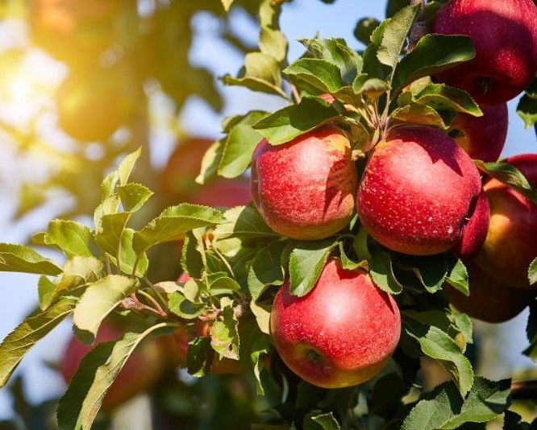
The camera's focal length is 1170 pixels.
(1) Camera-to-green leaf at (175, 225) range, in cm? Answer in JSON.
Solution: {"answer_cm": 60.6}
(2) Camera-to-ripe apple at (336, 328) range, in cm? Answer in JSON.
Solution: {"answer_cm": 61.6}
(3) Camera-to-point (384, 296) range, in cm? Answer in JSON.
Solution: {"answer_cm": 62.6}
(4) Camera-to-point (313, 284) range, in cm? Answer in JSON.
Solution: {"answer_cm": 61.1}
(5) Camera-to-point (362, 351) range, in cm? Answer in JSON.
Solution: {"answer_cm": 61.6}
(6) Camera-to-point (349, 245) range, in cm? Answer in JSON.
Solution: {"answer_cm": 66.0}
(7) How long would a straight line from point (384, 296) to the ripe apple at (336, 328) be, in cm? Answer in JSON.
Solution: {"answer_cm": 3.2}
